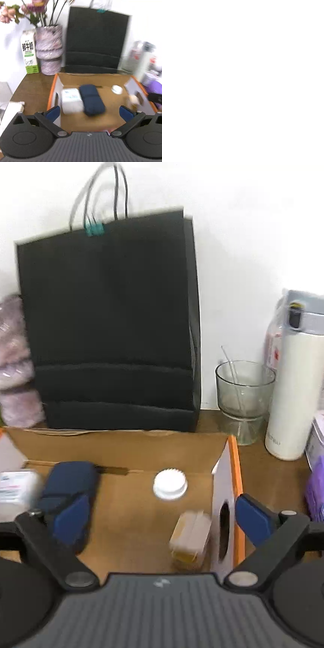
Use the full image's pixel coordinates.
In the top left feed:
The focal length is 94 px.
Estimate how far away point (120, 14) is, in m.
0.279
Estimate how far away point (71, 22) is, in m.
0.297
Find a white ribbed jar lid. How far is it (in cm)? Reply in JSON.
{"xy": [117, 89], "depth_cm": 38.9}
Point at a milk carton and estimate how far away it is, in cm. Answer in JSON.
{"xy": [29, 52], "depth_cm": 35.8}
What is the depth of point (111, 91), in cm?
39.1
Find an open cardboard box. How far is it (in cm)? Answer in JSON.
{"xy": [60, 80], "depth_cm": 35.3}
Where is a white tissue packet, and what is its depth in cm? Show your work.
Position in the image: (71, 99)
Opposite edges: (61, 102), (81, 99)
Apparent size = √((81 − 61)² + (102 − 99)²) = 20 px
Real size ≈ 6.3 cm
Depth = focal length × real size / apparent size = 94 × 6.3 / 20 = 29.6 cm
